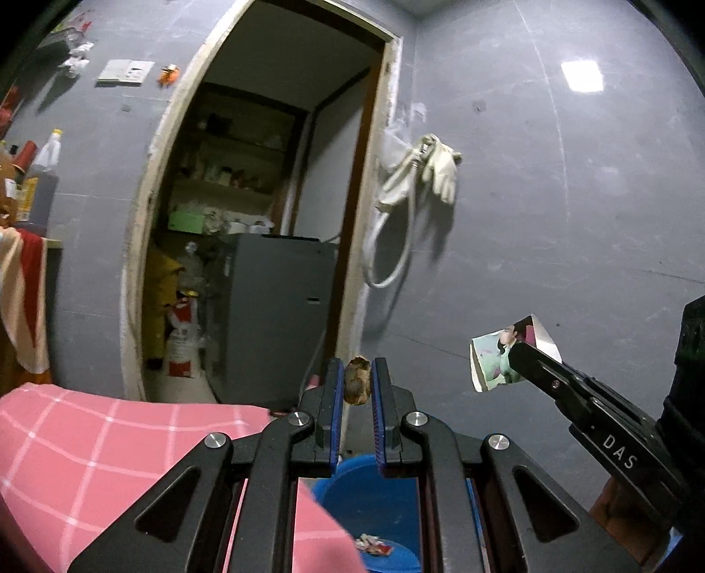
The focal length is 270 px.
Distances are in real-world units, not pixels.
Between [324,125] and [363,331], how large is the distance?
1.550m

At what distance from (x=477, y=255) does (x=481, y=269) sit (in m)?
0.042

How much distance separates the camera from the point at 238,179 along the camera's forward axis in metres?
1.745

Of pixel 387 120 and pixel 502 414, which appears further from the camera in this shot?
pixel 387 120

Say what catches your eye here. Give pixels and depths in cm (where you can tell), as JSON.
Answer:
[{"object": "blue basin", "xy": [375, 494], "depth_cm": 43.6}, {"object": "pink checked bed", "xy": [88, 441]}, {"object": "small brown scrap", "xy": [357, 381], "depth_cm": 11.4}]

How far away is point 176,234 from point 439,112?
1658 mm

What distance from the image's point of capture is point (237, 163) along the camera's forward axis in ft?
5.637

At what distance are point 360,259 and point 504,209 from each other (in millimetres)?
501

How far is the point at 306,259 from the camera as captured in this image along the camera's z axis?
121.2 centimetres

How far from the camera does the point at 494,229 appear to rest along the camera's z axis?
0.654 meters

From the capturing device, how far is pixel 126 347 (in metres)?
0.515

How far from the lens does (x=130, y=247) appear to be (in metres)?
0.496

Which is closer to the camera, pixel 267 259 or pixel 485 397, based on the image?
pixel 485 397

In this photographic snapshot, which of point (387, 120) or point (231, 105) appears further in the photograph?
point (231, 105)

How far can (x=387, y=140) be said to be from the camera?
0.829m

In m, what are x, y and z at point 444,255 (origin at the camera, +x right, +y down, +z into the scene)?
(0.277, -0.127, 0.791)

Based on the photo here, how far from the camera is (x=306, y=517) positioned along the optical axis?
201 millimetres

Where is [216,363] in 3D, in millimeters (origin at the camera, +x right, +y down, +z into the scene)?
(-675, 326, 1177)
